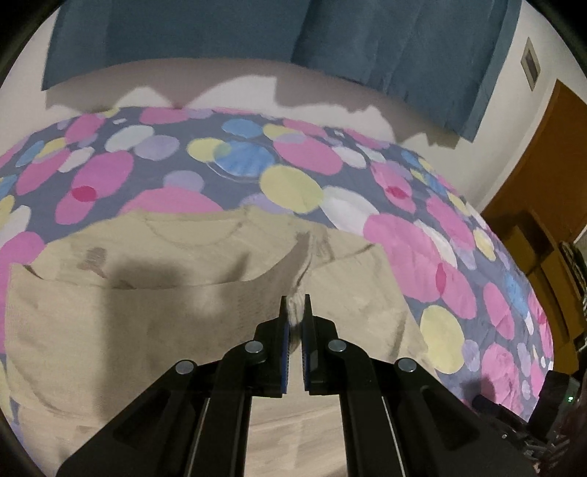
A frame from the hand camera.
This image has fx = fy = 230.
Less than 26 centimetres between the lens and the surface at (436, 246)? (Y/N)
N

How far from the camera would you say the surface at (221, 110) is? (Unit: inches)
19.1 inches

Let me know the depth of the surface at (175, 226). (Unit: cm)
23.4 centimetres

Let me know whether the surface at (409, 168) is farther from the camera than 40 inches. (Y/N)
N

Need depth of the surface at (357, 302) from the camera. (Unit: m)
0.231 metres

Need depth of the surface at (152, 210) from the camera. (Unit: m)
0.239 metres

